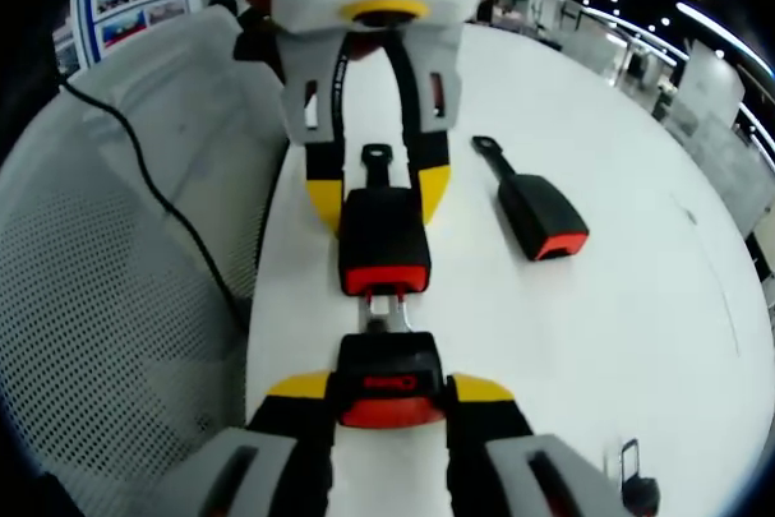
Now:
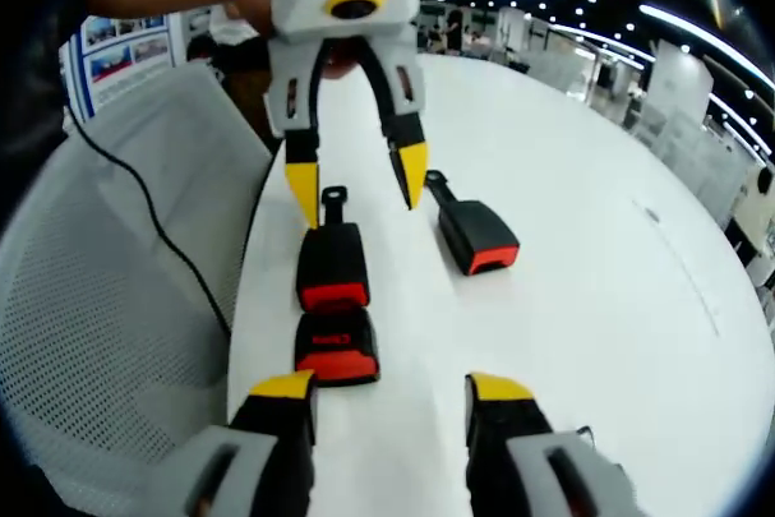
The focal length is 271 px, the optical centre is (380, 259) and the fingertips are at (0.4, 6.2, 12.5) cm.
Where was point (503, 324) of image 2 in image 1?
[568, 320]
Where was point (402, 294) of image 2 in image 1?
[460, 277]
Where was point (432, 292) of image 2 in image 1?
[494, 277]
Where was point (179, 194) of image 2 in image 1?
[191, 154]
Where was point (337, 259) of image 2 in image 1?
[388, 236]
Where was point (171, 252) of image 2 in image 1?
[179, 222]
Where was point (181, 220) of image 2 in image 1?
[195, 183]
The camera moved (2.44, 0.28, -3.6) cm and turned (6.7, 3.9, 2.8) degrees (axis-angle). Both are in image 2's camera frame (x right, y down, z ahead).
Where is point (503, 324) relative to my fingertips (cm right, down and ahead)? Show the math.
Match in image 1: (568, 320)
Lens distortion: too large to triangulate
Depth by eye ≈ 18.4 cm
Right of the camera ≈ 9.2 cm
Down from the camera ≈ 4.9 cm
Offset = (right, down, depth) - fingertips = (9.2, 4.9, 18.4) - (0.4, 6.2, 12.5) = (8.8, -1.3, 5.9) cm
Would the fingertips close on that exact spot? no
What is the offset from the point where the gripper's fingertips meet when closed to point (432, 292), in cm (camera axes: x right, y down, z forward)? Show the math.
Match in image 1: (494, 277)
Lens distortion: too large to triangulate
Depth by eye ≈ 20.5 cm
Right of the camera = (x - centre x) · depth / focal length = (432 - 380) · 20.5 / 271 = 3.9 cm
Down from the camera = (y - centre y) · depth / focal length = (292 - 259) · 20.5 / 271 = 2.5 cm
Offset = (right, down, depth) - fingertips = (3.9, 2.5, 20.5) - (0.4, 6.2, 12.5) = (3.5, -3.7, 8.0) cm
Would the fingertips close on that exact spot? no
